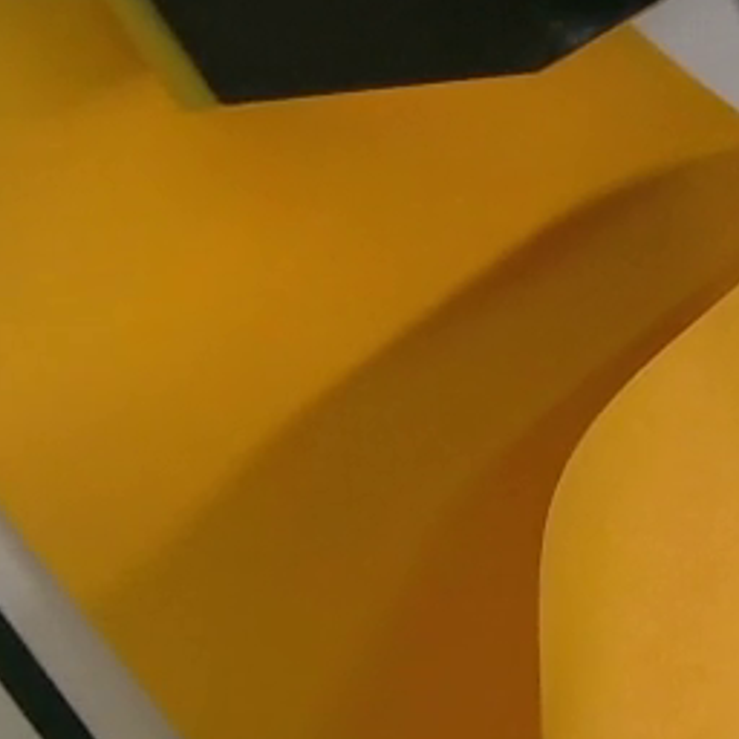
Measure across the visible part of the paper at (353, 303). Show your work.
Actual size ≈ 9.5 cm
Opposite edges: (41, 552), (663, 58)
Size in pixels = √((663 − 41)² + (552 − 58)²) = 794 px
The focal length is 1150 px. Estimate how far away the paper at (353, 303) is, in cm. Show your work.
Distance = focal length × actual size / size in pixels = 1150 × 9.5 / 794 = 13.8 cm
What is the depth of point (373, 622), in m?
0.120
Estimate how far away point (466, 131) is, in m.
0.137
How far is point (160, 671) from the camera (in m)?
0.115
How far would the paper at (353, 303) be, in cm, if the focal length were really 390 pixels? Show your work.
Distance = focal length × actual size / size in pixels = 390 × 9.5 / 794 = 4.7 cm
